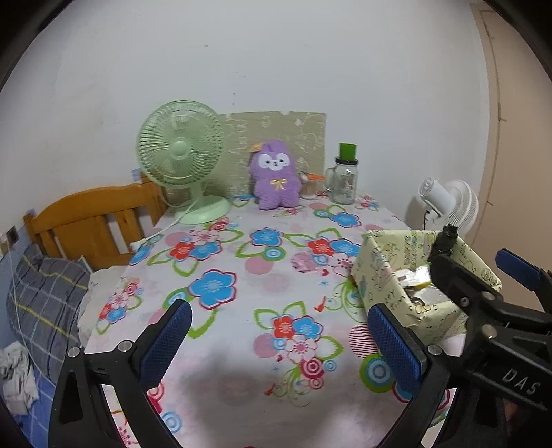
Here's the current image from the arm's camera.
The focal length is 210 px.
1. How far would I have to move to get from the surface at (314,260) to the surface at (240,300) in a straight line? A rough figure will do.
0.16 m.
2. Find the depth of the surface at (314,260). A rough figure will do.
0.40 m.
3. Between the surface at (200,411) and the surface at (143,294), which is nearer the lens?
The surface at (200,411).
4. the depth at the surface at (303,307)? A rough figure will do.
0.30 m.
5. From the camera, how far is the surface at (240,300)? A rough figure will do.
0.32 m.
